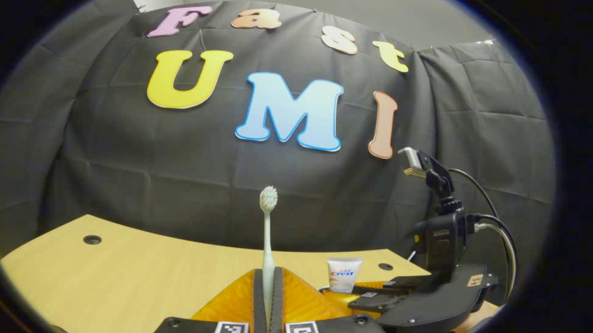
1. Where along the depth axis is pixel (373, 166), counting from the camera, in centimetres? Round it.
Depth: 79 cm.
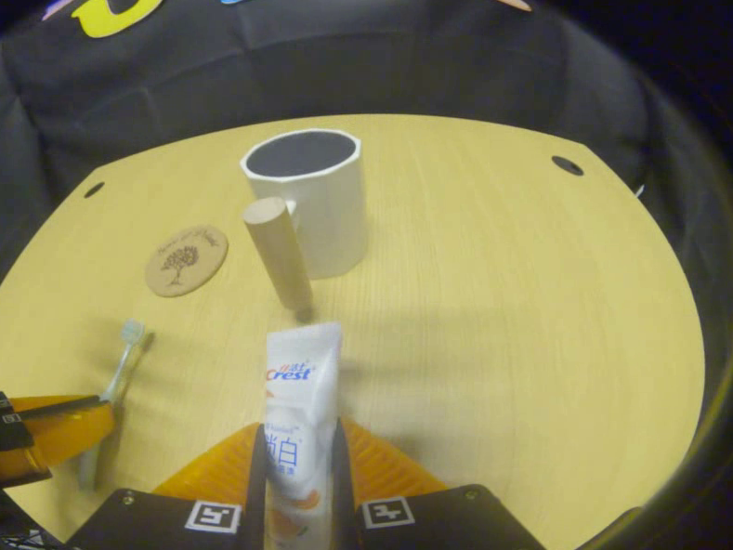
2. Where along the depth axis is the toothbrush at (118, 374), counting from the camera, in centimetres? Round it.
Depth: 16 cm.
